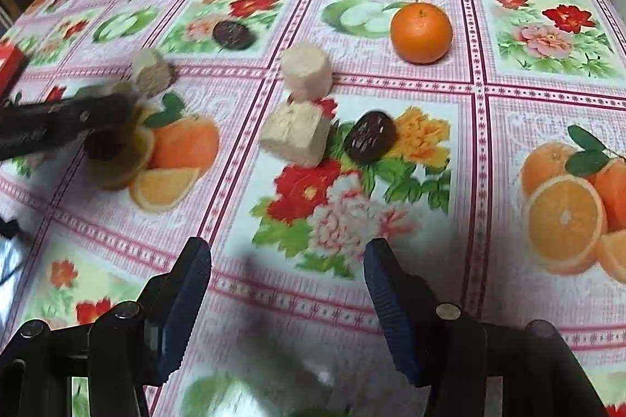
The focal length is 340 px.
i want the pale chunk at column 296, row 129 where the orange at column 422, row 32 is. how far left/right, up/down and forward/back in camera terms? A rough figure will do.
right 0.07 metres, up 0.05 metres and forward 0.01 metres

Is the pale chunk narrow enough to fit in the gripper, which opens to 0.05 metres?
yep

